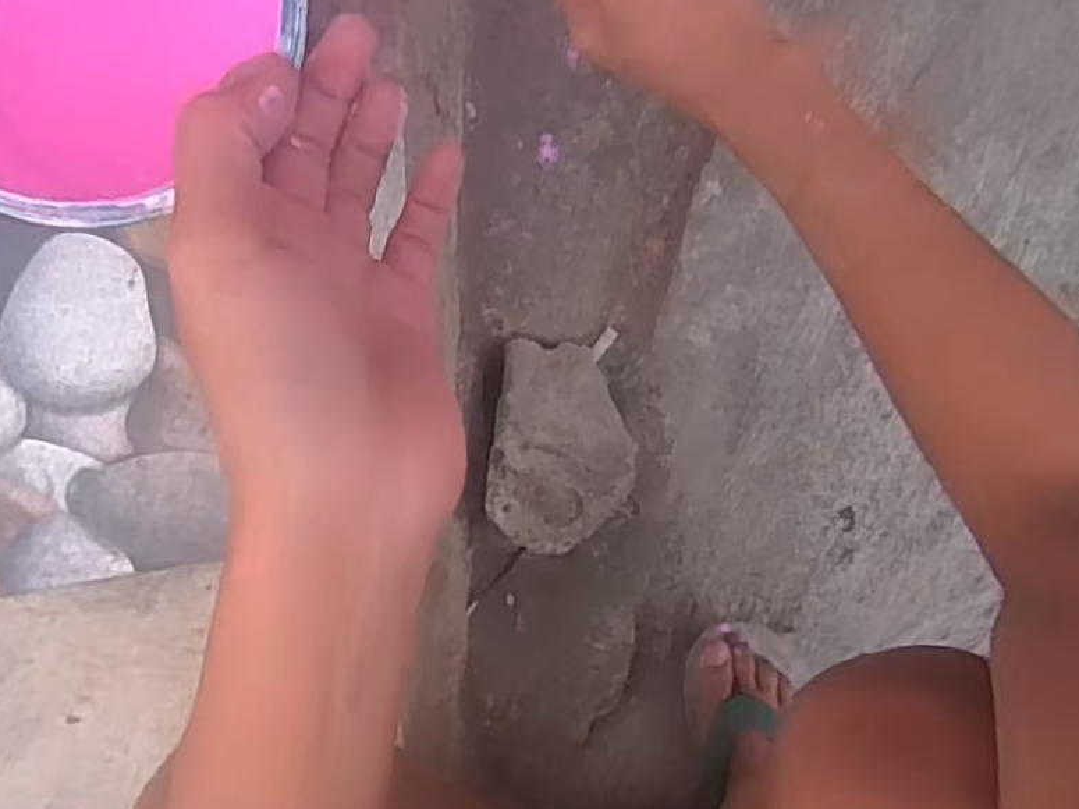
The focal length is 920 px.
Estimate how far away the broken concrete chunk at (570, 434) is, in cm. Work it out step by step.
Edges: (561, 343), (560, 556)
Physical size ≈ 15.1 cm
Apparent size = √((561 − 560)² + (556 − 343)²) = 213 px
Depth = focal length × physical size / apparent size = 920 × 15.1 / 213 = 65.2 cm
